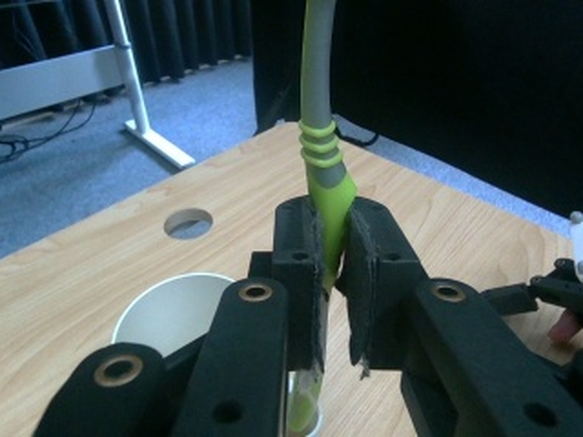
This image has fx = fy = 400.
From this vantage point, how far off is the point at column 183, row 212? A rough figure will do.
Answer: 419 mm
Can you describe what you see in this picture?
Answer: My black gripper is around a green and grey handled object above a light wooden table with a white cup-like container on it, with blue carpet and dark curtains behind.
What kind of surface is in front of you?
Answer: A light wood-grain tabletop
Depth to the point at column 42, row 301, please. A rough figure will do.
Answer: 326 mm
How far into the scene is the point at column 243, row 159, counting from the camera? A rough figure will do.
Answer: 497 mm
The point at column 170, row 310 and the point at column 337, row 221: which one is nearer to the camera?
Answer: the point at column 337, row 221
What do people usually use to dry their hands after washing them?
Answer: A towel
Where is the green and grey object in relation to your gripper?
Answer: Between the gripper's jaws
